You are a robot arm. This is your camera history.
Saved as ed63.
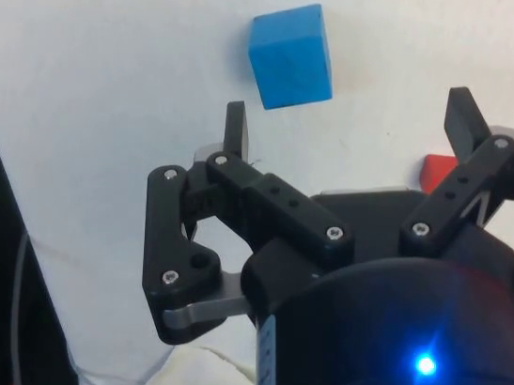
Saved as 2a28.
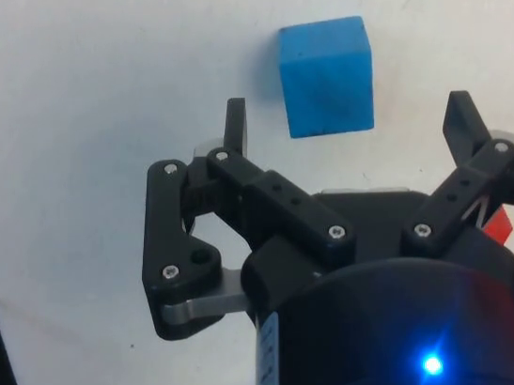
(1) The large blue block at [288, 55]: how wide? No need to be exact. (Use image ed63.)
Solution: 5 cm
